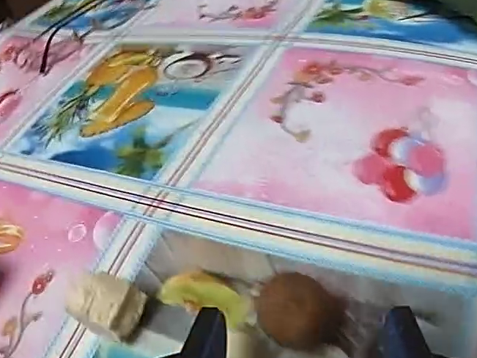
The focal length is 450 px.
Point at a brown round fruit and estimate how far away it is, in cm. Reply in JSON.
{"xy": [295, 311], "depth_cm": 13.0}
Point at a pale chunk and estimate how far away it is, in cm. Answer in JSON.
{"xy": [105, 307], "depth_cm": 13.8}
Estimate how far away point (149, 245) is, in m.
0.178
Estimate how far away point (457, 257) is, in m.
0.159
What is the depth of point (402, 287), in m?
0.154
